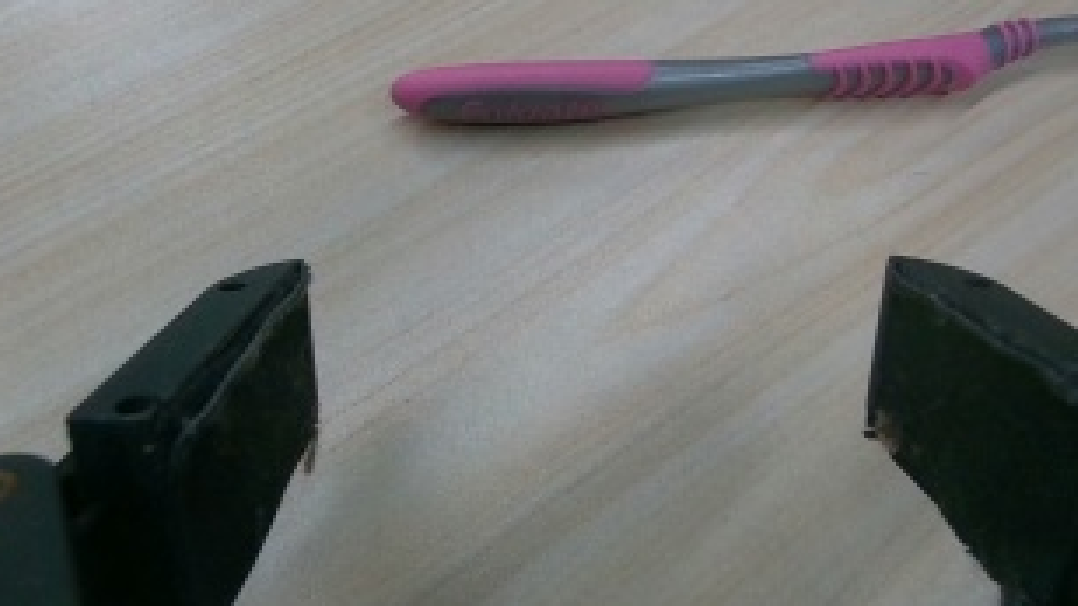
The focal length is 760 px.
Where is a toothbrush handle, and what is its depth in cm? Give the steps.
Pixel: (523, 92)
Edges: (397, 103), (1025, 54)
Size in the image = √((1025 − 397)² + (103 − 54)²) = 630 px
Actual size ≈ 12.9 cm
Depth = focal length × actual size / size in the image = 760 × 12.9 / 630 = 15.6 cm
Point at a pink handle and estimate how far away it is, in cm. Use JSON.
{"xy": [925, 64], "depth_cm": 15.0}
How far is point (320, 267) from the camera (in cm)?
13.5
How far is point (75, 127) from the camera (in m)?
0.146
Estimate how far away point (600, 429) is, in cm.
12.3
